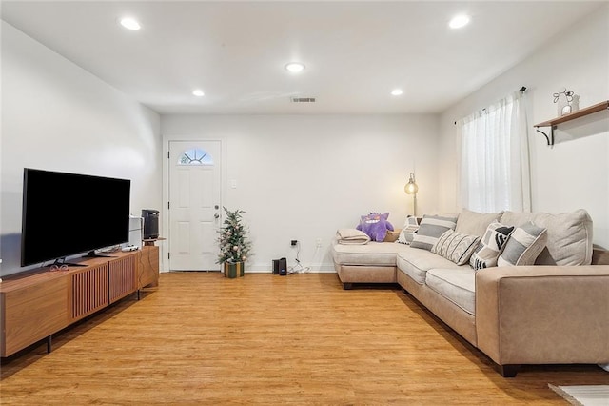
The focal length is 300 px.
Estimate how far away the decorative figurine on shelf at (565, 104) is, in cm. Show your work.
Edges: (564, 89), (564, 115)
Physical span ~ 21.1 cm
Apparent span = 115 - 89 = 26 px
Distance = focal length * physical span / apparent span = 300 * 21.1 / 26 = 243.5 cm
